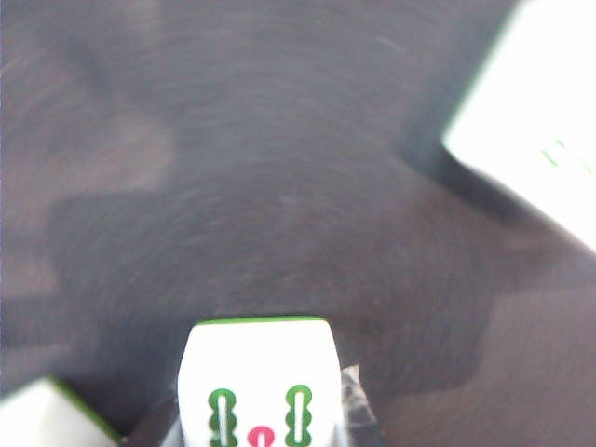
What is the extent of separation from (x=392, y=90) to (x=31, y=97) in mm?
71

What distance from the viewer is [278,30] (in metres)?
0.082

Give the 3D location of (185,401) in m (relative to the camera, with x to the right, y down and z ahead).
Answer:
(-0.023, 0.034, 0.082)

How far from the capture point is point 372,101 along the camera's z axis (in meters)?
0.089

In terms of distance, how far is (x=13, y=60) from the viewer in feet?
0.253

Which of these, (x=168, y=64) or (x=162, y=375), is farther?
(x=162, y=375)

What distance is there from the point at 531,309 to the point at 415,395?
3.9 centimetres

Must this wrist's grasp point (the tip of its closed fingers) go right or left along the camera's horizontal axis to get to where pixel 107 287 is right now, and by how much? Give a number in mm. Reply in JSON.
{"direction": "left", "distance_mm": 35}

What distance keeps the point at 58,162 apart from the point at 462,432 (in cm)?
13.0

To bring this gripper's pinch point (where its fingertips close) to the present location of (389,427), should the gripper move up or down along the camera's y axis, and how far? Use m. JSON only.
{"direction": "down", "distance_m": 0.021}

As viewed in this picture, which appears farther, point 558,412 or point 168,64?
point 558,412

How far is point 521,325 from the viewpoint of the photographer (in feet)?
0.383

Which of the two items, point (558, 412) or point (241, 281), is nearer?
point (241, 281)

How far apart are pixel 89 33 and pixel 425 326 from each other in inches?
3.94

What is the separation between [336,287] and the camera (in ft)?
0.339

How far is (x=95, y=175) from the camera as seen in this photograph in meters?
0.086

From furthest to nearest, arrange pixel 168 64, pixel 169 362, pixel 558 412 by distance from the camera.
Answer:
pixel 558 412 → pixel 169 362 → pixel 168 64

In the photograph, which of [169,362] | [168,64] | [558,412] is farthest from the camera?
[558,412]

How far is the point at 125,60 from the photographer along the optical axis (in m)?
0.080

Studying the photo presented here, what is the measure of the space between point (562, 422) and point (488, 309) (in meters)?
0.055

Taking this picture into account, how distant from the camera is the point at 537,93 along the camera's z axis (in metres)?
0.074

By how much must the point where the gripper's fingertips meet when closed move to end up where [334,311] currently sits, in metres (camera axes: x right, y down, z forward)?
(0.016, -0.016, 0.011)

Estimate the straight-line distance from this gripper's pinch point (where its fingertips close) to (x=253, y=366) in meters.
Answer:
0.015

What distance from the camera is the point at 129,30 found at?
0.257ft

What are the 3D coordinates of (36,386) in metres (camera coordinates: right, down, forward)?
(-0.063, 0.038, 0.099)

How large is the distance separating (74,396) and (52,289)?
0.098 feet

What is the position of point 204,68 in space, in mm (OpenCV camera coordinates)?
(-20, -30, 82)
